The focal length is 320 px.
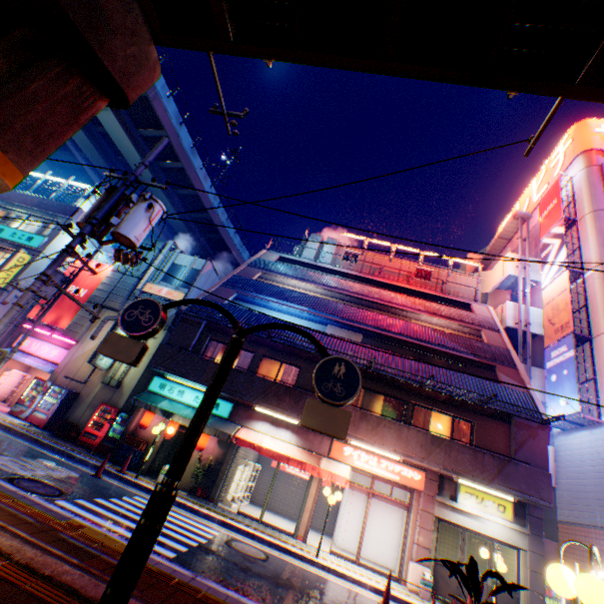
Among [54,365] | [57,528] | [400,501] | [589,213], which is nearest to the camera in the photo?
[57,528]

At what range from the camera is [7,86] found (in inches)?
214

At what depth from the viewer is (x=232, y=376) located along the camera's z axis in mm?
15020

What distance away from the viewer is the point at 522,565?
1212 cm

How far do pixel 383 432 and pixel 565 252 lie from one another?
17.5m

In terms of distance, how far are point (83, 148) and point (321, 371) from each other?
4085cm

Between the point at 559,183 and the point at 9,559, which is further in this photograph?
the point at 559,183

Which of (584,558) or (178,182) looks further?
(178,182)

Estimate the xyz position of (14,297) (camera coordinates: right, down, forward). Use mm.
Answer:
(-17552, -312, 19578)

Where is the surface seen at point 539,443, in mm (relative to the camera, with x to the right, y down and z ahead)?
(9807, 5847, 13266)

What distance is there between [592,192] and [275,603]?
28465 mm

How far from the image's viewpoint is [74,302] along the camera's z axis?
2054 cm

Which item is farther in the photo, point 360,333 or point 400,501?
point 360,333

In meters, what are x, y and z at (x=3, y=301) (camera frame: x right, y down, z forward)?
(-17.81, -0.07, 19.15)

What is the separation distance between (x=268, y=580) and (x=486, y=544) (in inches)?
488

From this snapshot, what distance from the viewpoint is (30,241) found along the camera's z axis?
830 inches

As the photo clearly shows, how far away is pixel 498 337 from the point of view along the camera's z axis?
19.5 m

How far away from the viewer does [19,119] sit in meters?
5.71

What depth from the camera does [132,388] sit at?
17896 mm

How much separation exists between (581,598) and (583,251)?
23633mm

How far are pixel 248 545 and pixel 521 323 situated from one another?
70.6 ft

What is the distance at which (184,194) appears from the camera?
36.1 metres

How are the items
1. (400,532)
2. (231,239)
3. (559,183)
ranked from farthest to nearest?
1. (231,239)
2. (559,183)
3. (400,532)
